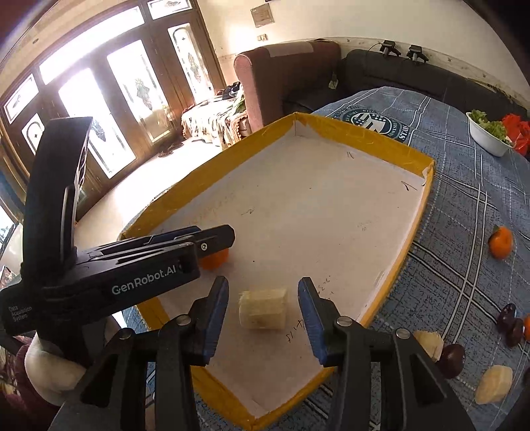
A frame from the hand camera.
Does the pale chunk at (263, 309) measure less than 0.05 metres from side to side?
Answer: Yes.
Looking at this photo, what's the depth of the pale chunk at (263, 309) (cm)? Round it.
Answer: I'd estimate 13 centimetres.
